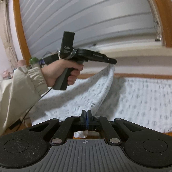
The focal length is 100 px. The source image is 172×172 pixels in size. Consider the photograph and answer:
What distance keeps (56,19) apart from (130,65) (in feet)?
2.104

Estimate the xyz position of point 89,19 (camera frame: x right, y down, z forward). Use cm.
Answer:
(2.1, -39.3, 48.6)

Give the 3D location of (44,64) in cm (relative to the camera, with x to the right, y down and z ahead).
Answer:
(-33.2, -17.4, 73.5)

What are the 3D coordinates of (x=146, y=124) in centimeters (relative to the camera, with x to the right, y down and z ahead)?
(11.3, 7.0, 14.9)

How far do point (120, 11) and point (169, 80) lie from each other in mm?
389

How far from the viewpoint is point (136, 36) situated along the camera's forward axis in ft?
1.313

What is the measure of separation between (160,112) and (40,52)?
3.521ft

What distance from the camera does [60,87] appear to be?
0.299 m

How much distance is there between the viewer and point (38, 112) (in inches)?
11.49

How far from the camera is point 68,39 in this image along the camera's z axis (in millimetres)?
257

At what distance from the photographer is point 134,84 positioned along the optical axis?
0.303 m

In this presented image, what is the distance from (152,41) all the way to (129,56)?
0.161 metres

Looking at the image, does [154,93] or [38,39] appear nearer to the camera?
[154,93]

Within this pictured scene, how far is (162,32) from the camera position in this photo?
0.897 ft

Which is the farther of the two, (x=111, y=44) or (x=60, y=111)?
(x=111, y=44)

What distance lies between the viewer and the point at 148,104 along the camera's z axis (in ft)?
0.643

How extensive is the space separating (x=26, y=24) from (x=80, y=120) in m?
1.311

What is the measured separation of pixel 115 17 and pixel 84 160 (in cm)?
55.2

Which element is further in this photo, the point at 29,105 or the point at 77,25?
the point at 77,25

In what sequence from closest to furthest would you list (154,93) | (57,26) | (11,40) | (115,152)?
(115,152) < (154,93) < (57,26) < (11,40)

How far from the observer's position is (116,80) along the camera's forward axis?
35.0 cm

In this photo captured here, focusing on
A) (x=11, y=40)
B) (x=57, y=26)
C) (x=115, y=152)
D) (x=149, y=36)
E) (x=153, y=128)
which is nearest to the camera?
(x=115, y=152)

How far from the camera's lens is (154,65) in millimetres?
335
